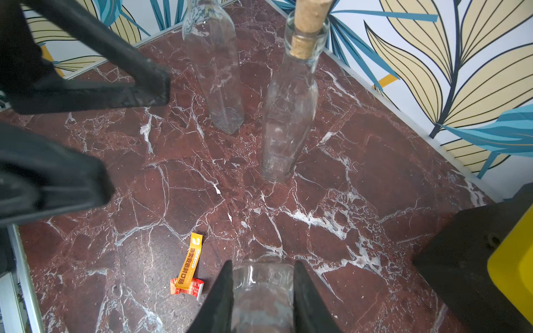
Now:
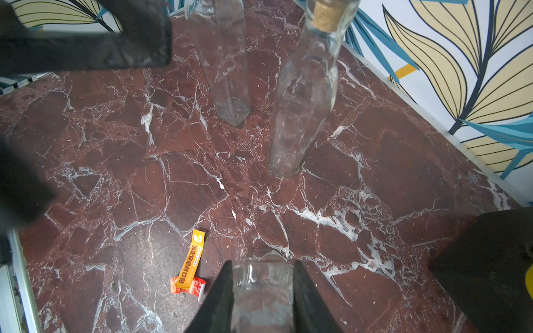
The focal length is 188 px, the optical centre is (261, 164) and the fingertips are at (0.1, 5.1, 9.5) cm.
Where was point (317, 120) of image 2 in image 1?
[302, 129]
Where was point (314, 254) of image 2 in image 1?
[306, 253]
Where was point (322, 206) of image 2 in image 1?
[312, 208]
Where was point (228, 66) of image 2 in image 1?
[222, 78]
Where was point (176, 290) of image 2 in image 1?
[176, 291]
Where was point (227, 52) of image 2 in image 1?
[221, 66]
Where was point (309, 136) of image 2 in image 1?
[297, 143]
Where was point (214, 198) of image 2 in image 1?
[211, 203]
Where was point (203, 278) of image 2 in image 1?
[202, 279]
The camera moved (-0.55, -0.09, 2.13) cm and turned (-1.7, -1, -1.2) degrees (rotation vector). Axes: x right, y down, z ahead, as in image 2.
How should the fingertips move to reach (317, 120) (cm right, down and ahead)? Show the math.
Match in image 1: (302, 129)
Lens distortion: small
Corrected for the turn = (302, 129) rotated by (1.7, 1, 1.2) degrees = (306, 124)
Parallax in x = 306 - 317 = -11 px
Pixels from centre = 306 - 261 = 45 px
Depth = (focal length · move right - pixels from centre · move ahead) / parallax = (188 · (-0.55) - 45 · 2.13) / (-11) = (-103.4 - 95.85) / (-11) = -199.25 / (-11) = 18.1 cm
Right of the camera ≈ 5.4 cm
Down from the camera ≈ -3.9 cm
From the fingertips = (right, down, depth) - fingertips = (5.4, -3.9, 18.1) - (0.1, 5.1, 9.5) = (5.3, -9.0, 8.6) cm
Is that point where the fingertips would close? no
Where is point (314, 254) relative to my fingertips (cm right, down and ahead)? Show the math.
Match in image 1: (306, 253)
Lens distortion: small
Corrected for the turn = (306, 253) rotated by (1.7, 1, 1.2) degrees = (307, 248)
Parallax in x = 307 - 314 = -7 px, too small to triangulate
Depth ≈ 29.6 cm
Right of the camera ≈ 8.3 cm
Down from the camera ≈ 13.3 cm
From the fingertips = (right, down, depth) - fingertips = (8.3, 13.3, 29.6) - (0.1, 5.1, 9.5) = (8.2, 8.2, 20.1) cm
Is that point where the fingertips would close? no
